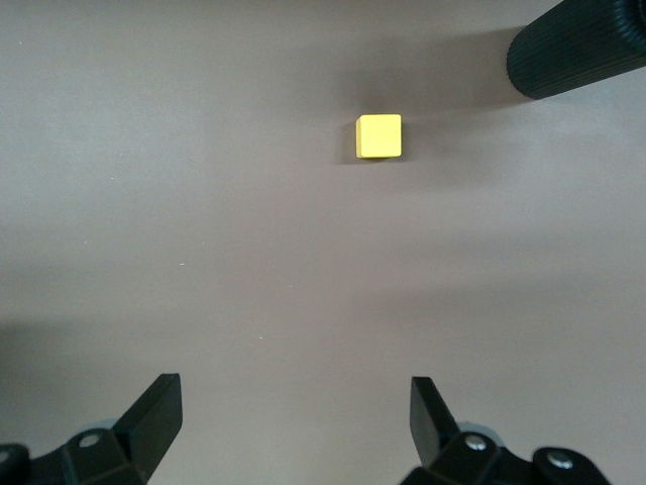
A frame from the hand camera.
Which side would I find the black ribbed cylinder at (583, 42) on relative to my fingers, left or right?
Confirmed: right.
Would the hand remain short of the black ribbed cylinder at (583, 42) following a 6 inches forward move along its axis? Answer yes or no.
Yes.
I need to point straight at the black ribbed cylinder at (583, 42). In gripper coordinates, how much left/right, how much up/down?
The gripper should go 10.3 inches to the right and 9.0 inches up.
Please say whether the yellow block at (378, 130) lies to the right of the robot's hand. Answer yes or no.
Yes.
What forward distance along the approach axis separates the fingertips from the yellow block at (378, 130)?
12.8 inches from the fingertips.
